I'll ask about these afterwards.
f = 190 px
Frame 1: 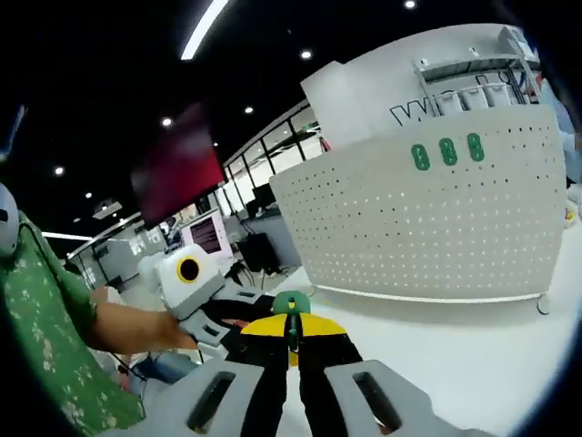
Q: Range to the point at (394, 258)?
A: 36.7 centimetres
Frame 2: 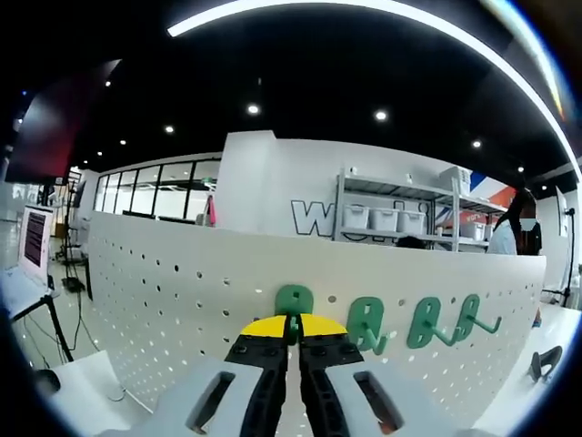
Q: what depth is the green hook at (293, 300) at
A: 12.2 centimetres
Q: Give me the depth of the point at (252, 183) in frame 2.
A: 248.2 centimetres
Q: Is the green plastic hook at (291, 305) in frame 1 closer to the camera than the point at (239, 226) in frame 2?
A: yes
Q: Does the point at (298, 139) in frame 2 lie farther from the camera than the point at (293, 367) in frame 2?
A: yes
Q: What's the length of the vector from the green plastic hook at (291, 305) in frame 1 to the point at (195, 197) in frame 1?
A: 67.6 centimetres
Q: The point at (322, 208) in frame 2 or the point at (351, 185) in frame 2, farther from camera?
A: the point at (322, 208) in frame 2
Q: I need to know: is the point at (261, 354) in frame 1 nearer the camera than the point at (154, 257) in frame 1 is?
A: yes
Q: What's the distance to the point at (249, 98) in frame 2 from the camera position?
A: 226.1 centimetres
